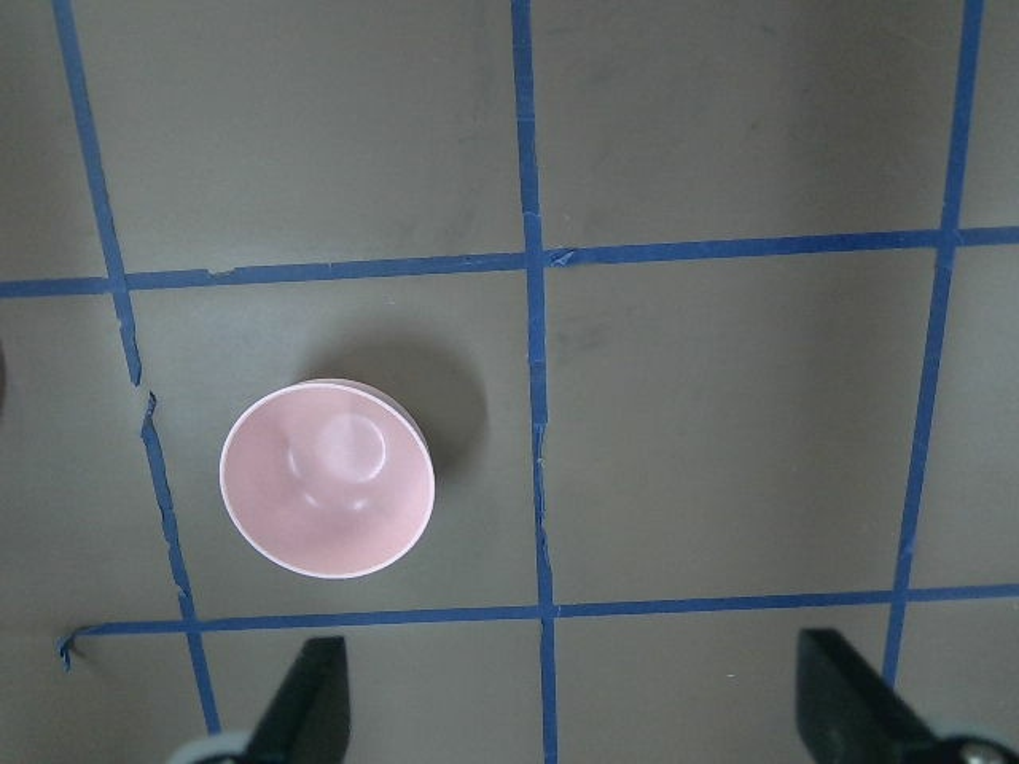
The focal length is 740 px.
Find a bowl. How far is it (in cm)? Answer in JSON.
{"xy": [327, 476], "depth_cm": 46.6}
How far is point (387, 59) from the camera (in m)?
0.393
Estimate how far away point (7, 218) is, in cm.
42.0
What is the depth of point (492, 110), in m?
0.400
